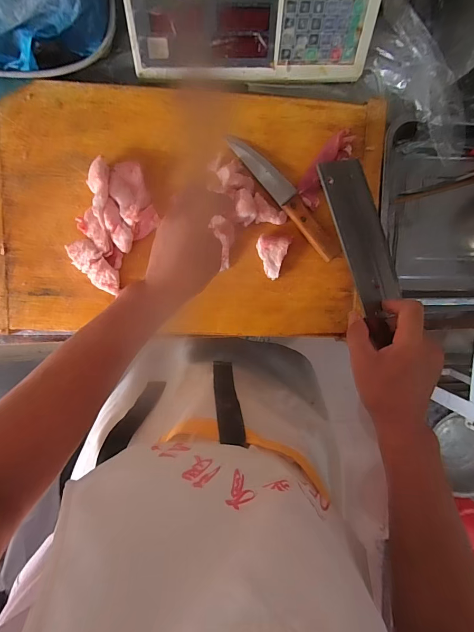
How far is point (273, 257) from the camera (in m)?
0.511
